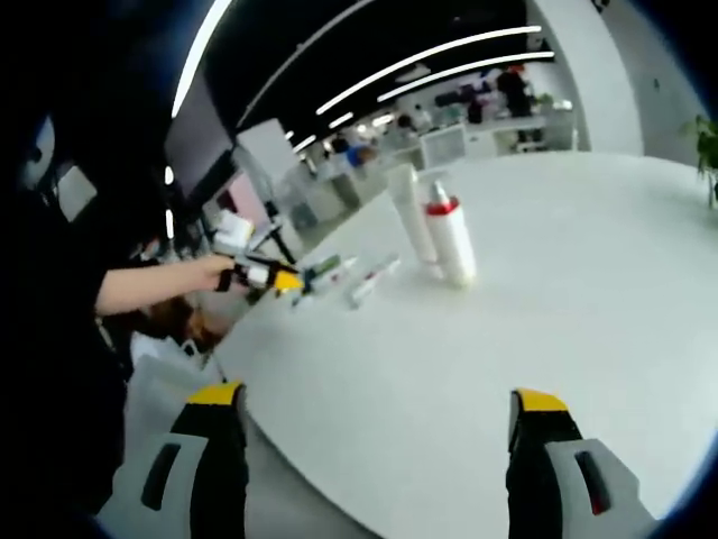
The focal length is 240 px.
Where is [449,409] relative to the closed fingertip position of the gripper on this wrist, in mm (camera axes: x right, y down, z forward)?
(64, 73, 77)

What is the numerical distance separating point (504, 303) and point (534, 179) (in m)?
0.506

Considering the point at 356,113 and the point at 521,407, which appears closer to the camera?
the point at 521,407

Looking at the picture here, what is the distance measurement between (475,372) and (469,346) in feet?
0.121

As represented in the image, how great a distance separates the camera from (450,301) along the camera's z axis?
0.327 m

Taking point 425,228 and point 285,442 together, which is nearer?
point 285,442

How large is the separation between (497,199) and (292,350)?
1.895ft

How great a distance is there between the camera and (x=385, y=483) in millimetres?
164

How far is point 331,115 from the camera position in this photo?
14.647ft

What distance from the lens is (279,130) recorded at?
4108mm

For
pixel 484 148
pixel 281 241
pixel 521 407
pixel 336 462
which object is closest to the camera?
pixel 521 407

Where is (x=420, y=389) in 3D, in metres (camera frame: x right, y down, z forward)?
(0.051, 0.119, 0.240)

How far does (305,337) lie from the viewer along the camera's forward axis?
16.07 inches

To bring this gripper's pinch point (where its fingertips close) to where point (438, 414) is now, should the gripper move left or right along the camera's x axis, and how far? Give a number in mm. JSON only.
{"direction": "right", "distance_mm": 53}

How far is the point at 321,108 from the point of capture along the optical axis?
4.365 metres

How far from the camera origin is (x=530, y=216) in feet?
1.320

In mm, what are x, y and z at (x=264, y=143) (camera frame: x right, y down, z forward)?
(-2254, -2819, 3917)

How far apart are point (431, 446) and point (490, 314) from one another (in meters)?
0.174

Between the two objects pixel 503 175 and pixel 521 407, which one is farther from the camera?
pixel 503 175

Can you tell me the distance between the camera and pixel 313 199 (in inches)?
149.82

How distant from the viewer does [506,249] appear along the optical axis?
0.359 metres

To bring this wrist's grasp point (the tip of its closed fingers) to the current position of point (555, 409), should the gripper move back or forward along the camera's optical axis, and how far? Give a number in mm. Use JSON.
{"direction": "back", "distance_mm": 64}

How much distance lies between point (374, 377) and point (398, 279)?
20.0cm

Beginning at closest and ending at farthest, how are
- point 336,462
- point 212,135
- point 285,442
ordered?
point 336,462 < point 285,442 < point 212,135

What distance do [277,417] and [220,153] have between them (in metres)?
0.720

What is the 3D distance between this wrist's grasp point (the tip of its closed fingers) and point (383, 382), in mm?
155

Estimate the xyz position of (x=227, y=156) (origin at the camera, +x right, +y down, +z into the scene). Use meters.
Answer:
(-0.463, -0.390, 0.570)
